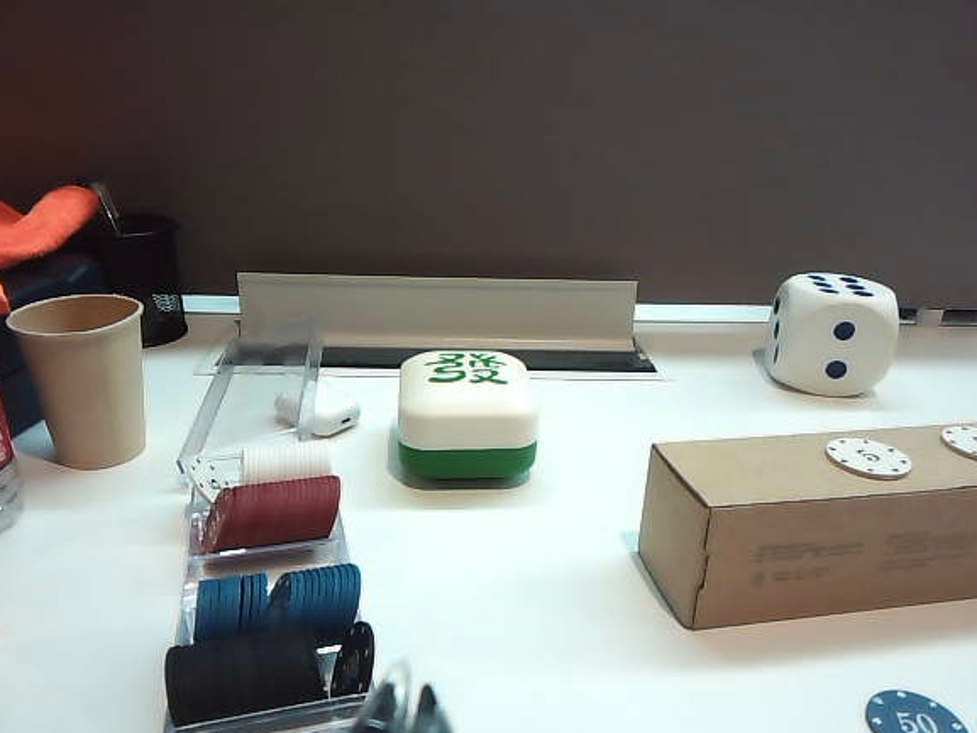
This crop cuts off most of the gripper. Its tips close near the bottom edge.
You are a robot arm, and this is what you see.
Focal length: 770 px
What's the approach-axis offset to the white chip located at (861, 456) from the fingertips?
[A] 258 mm
[B] 367 mm
A
